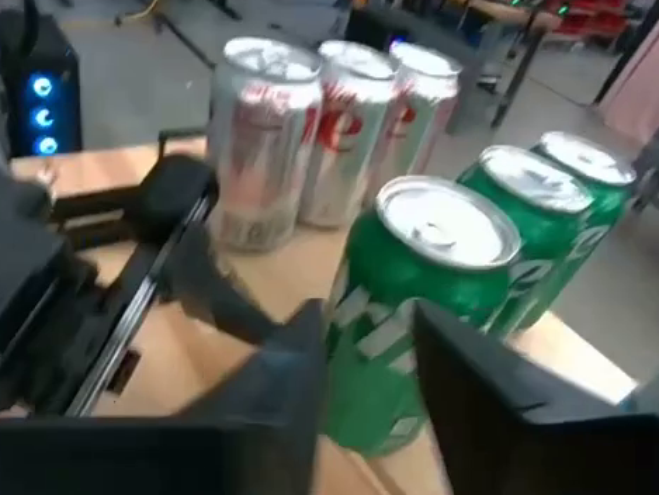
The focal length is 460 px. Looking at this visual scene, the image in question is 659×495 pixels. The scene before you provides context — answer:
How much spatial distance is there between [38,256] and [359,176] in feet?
0.730

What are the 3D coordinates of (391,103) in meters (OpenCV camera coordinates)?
(0.041, -0.096, 0.301)

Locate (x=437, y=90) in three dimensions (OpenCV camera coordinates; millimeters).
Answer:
(77, -112, 323)

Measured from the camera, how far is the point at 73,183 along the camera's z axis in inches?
21.61

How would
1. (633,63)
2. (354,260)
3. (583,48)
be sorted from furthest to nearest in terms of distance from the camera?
1. (583,48)
2. (633,63)
3. (354,260)

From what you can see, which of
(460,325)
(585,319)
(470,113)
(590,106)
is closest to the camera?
(460,325)

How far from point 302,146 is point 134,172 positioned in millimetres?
404

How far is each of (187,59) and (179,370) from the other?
119.04 inches

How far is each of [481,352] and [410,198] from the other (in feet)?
0.351

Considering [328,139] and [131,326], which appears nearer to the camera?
[131,326]

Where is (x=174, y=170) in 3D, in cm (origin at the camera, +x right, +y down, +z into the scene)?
(-6.9, -3.4, 20.4)

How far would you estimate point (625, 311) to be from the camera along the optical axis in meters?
1.999

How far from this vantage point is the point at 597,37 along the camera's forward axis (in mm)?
5106

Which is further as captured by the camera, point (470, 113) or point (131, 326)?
point (470, 113)

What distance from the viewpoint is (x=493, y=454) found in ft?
0.211

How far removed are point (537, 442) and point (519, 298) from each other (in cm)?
19.3

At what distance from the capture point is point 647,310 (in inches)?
80.38

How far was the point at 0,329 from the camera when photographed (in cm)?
13.7

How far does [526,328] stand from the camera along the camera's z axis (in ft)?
1.037

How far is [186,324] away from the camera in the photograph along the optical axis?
434 mm

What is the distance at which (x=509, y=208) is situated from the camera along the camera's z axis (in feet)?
0.679

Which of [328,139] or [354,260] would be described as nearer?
[354,260]

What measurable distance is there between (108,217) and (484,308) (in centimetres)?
46.1
